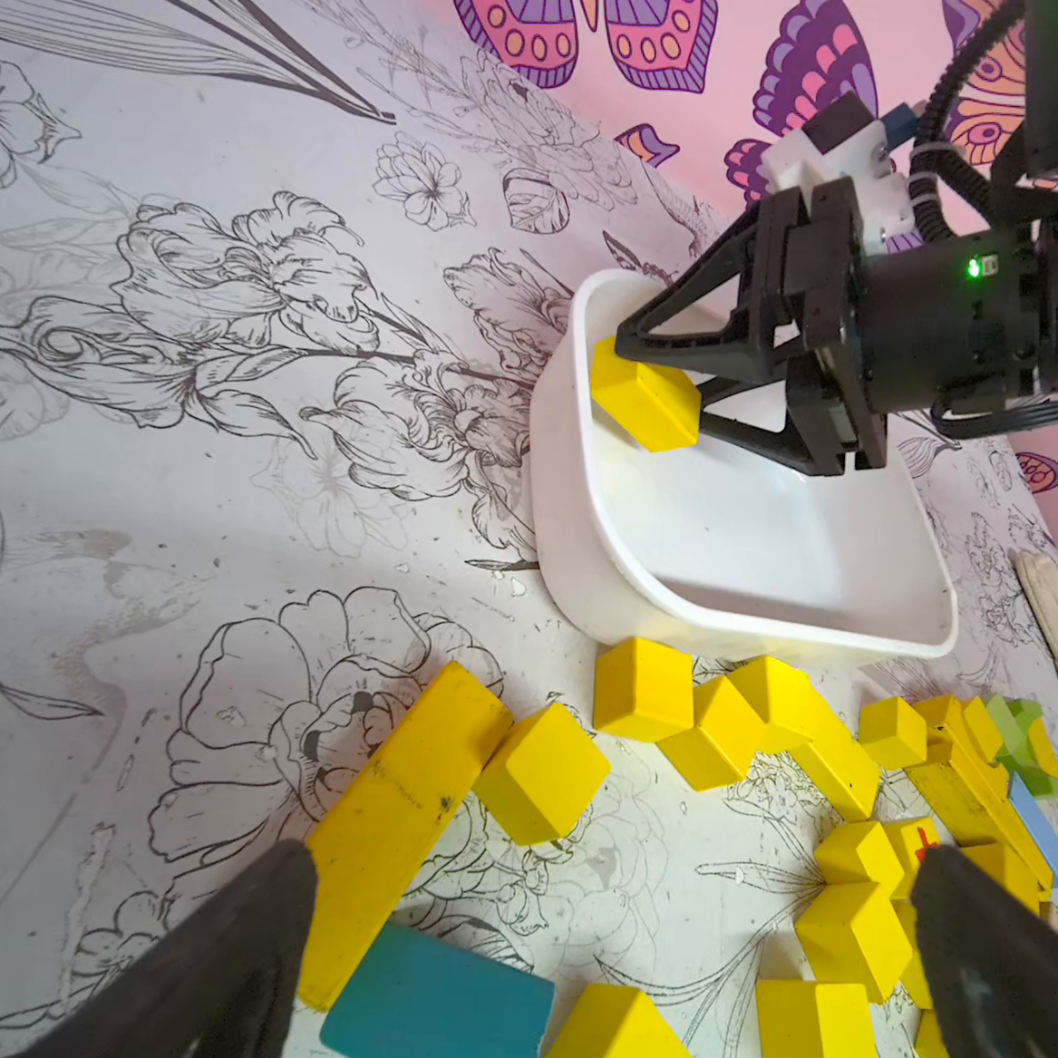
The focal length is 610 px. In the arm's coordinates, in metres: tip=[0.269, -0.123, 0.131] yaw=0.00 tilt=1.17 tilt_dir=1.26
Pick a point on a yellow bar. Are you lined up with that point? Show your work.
Yellow bar: at (399, 810)
Going straight down, the gripper lands at: (392, 923)
Offset right in the image ≈ -0.004 m
Offset up in the image ≈ 0.027 m
Image right, in the arm's axes = (cos(yaw), sin(yaw)) = (cos(0.00), sin(0.00)) = (1.000, 0.000)
Image up, in the arm's axes = (-sin(yaw), cos(yaw)) = (0.000, 1.000)
Move = offset right × image right + offset up × image up = -0.004 × (1.000, 0.000) + 0.027 × (0.000, 1.000) = (-0.004, 0.027) m
Target = tip + move = (0.269, -0.123) + (-0.004, 0.027) = (0.265, -0.096) m
Length of the move = √((-0.004)² + 0.027²) = 0.027 m
Lined up (within 0.02 m)? 0.027 ≥ 0.02, so no
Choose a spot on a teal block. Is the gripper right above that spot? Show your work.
Teal block: at (437, 1007)
Going straight down, the gripper lands at: (392, 923)
Offset right in the image ≈ 0.013 m
Offset up in the image ≈ -0.018 m
Image right, in the arm's axes = (cos(yaw), sin(yaw)) = (cos(0.00), sin(0.00)) = (1.000, 0.000)
Image up, in the arm's axes = (-sin(yaw), cos(yaw)) = (0.000, 1.000)
Move = offset right × image right + offset up × image up = 0.013 × (1.000, 0.000) + (-0.018) × (0.000, 1.000) = (0.013, -0.018) m
Target = tip + move = (0.269, -0.123) + (0.013, -0.018) = (0.282, -0.141) m
Length of the move = √(0.013² + (-0.018)²) = 0.022 m
Lined up (within 0.02 m)? 0.022 ≥ 0.02, so no
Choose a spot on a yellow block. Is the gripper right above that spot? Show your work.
Yellow block: at (644, 400)
Going straight down, the gripper lands at: (392, 923)
Offset right in the image ≈ 0.071 m
Offset up in the image ≈ 0.206 m
Image right, in the arm's axes = (cos(yaw), sin(yaw)) = (cos(0.00), sin(0.00)) = (1.000, 0.000)
Image up, in the arm's axes = (-sin(yaw), cos(yaw)) = (0.000, 1.000)
Move = offset right × image right + offset up × image up = 0.071 × (1.000, 0.000) + 0.206 × (0.000, 1.000) = (0.071, 0.206) m
Target = tip + move = (0.269, -0.123) + (0.071, 0.206) = (0.340, 0.083) m
Length of the move = √(0.071² + 0.206²) = 0.218 m
Lined up (within 0.02 m)? 0.218 ≥ 0.02, so no
